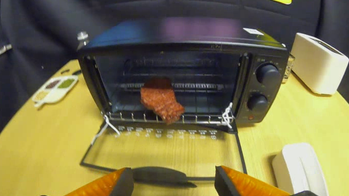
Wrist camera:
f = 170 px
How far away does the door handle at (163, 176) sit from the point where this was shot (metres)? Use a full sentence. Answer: The estimated depth of the door handle at (163, 176) from the camera is 0.24 m.
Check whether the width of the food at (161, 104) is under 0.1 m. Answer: yes
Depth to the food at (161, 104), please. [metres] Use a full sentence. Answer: The camera sees the food at (161, 104) at a depth of 0.27 m.
